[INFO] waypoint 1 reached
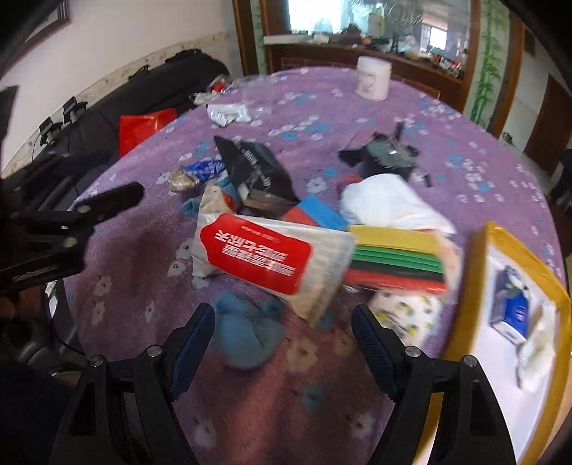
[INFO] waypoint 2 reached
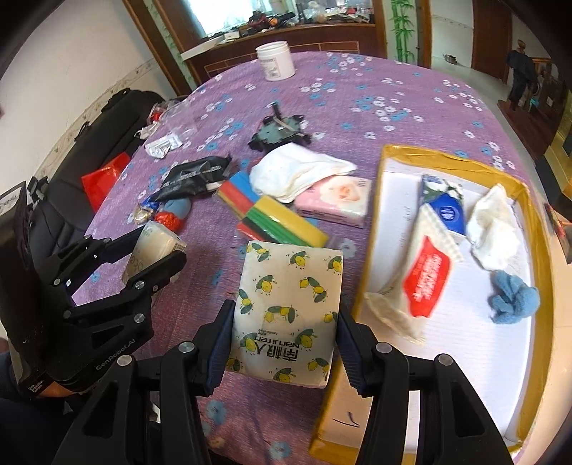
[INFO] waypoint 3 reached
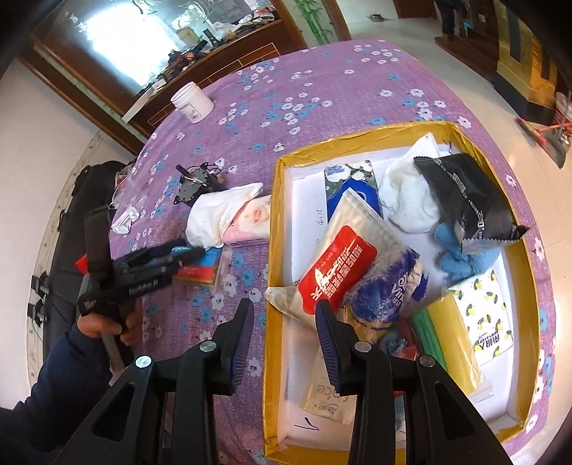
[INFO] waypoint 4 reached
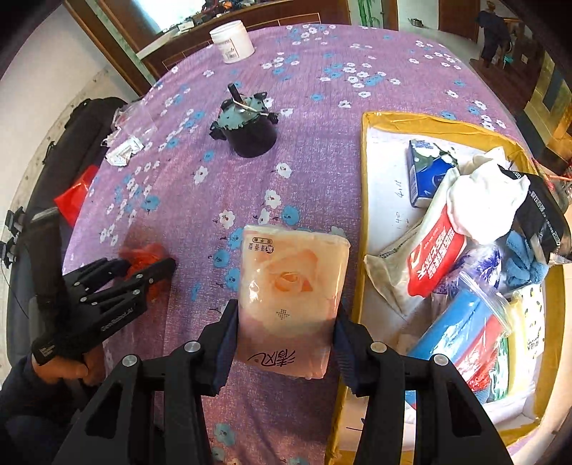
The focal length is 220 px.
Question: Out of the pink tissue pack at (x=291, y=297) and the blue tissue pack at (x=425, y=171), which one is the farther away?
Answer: the blue tissue pack

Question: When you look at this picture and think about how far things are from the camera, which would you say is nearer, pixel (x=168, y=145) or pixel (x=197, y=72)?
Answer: pixel (x=168, y=145)

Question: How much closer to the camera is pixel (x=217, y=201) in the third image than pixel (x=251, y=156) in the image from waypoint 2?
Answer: 0.062 m

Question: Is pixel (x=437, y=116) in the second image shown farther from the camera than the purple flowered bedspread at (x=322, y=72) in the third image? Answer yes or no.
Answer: no

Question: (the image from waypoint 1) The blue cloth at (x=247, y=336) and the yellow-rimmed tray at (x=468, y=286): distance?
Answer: 0.204 m

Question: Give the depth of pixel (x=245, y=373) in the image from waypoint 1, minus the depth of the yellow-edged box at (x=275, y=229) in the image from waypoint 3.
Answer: -0.075 m

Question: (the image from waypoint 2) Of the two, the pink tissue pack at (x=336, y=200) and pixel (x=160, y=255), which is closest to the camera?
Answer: pixel (x=160, y=255)

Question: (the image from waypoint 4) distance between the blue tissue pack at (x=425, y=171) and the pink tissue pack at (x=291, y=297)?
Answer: 0.167 m

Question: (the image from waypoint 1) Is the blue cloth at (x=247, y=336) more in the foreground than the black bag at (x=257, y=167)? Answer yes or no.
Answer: yes

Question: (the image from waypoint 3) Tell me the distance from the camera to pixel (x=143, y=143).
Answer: 1.447 m

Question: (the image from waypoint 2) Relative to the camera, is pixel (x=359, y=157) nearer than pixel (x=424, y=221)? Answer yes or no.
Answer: no

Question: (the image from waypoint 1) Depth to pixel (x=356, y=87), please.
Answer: 0.426 m

